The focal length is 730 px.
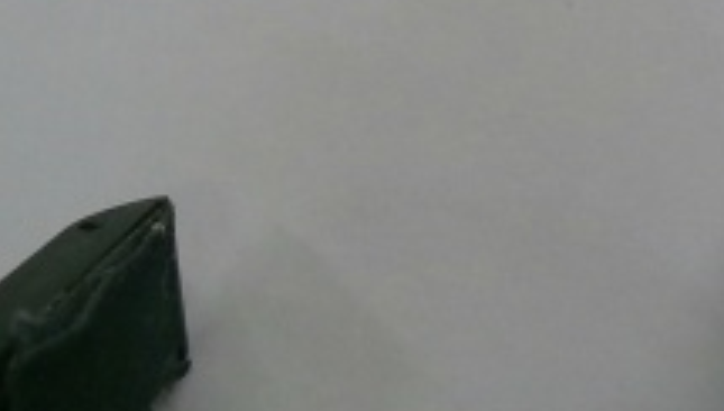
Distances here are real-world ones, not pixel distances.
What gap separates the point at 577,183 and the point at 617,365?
0.029 m

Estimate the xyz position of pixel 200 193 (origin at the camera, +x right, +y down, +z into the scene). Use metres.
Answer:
(-0.025, -0.002, 0.118)

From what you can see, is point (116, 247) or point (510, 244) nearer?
point (116, 247)

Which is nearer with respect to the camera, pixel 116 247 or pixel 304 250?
pixel 116 247

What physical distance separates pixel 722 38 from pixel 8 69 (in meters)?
0.125

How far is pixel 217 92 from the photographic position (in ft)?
0.414

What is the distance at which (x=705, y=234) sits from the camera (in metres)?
0.107

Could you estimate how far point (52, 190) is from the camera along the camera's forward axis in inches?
4.74

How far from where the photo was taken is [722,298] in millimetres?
103

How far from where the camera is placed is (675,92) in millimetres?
119

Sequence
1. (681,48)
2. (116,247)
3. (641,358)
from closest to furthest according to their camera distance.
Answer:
(116,247) → (641,358) → (681,48)

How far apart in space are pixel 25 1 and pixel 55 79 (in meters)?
0.020

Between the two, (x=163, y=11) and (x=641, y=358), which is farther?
(x=163, y=11)

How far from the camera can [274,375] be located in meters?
0.104

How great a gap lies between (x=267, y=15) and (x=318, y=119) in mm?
25

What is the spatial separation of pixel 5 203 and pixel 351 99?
5.7 cm

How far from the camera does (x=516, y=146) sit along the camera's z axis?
0.384ft

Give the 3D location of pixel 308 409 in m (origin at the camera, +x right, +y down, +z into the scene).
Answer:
(-0.007, 0.028, 0.101)

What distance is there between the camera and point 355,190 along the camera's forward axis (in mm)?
116

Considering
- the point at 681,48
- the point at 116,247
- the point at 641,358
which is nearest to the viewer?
the point at 116,247

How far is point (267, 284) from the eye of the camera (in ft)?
0.361

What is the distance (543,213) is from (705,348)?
1.19 inches

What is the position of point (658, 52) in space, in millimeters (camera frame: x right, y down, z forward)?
(52, -27, 123)
